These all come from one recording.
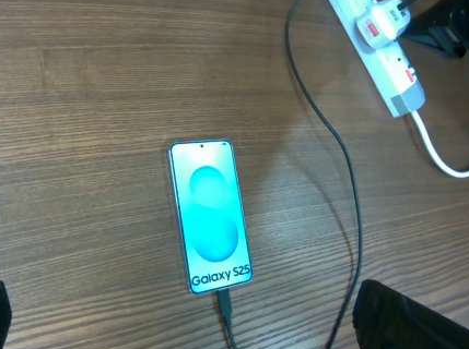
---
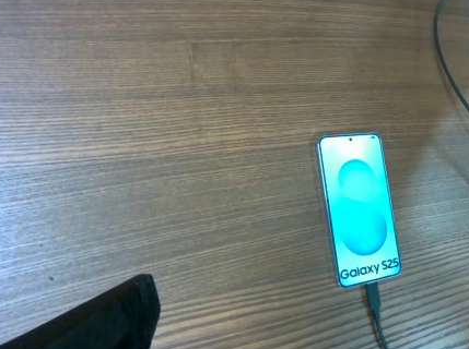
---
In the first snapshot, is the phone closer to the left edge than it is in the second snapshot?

yes

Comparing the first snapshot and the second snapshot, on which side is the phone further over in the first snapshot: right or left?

left

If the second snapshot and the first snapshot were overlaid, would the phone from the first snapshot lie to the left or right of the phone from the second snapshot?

left

